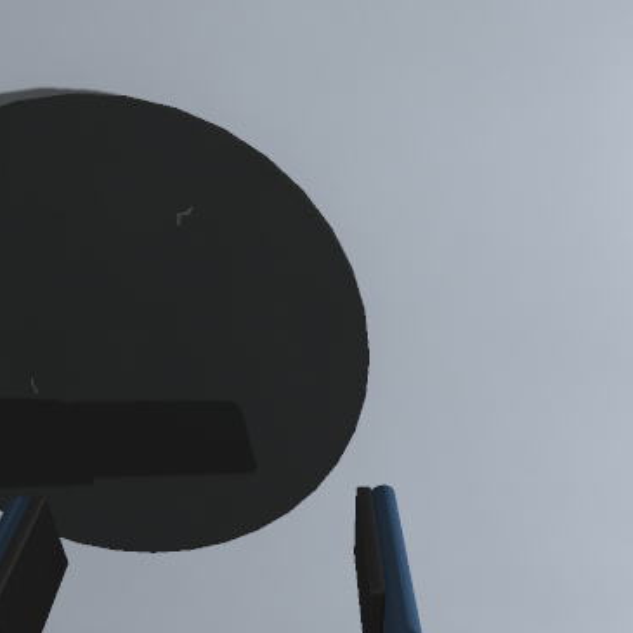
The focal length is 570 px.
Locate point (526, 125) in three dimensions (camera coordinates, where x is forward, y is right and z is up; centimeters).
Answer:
(9.8, 3.6, 3.3)

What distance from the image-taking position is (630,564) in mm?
138

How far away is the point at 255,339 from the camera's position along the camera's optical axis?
11.2cm

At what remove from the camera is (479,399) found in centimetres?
12.1

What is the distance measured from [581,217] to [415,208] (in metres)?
0.031

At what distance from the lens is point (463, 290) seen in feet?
0.364

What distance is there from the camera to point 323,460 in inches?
4.85

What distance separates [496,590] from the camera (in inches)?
5.61

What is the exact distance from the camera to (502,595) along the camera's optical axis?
0.469 feet

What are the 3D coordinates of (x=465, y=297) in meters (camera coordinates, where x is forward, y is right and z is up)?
(0.112, 0.029, 0.004)

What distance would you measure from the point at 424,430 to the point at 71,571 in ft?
0.311

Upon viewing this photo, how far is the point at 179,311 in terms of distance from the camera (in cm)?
11.0
